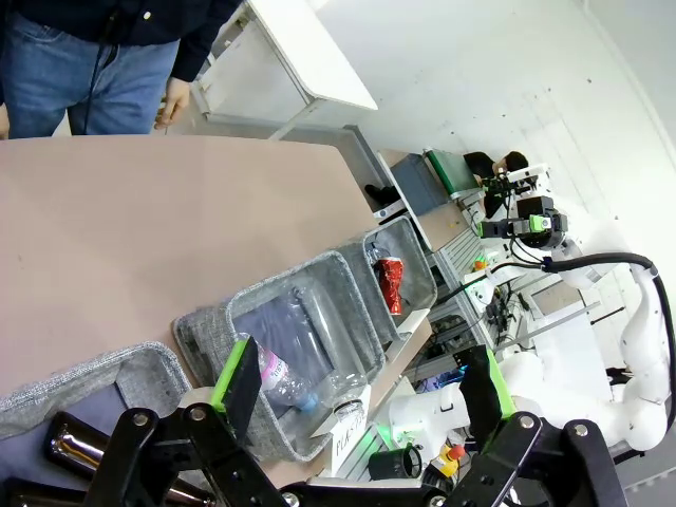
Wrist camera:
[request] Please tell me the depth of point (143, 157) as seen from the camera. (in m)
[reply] 0.533 m
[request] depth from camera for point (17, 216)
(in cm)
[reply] 34.1 cm
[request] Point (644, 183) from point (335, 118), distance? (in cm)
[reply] 276.0 cm
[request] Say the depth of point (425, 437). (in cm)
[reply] 87.1 cm
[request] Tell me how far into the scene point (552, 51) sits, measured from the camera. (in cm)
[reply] 255.7 cm
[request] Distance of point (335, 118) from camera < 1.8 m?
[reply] No
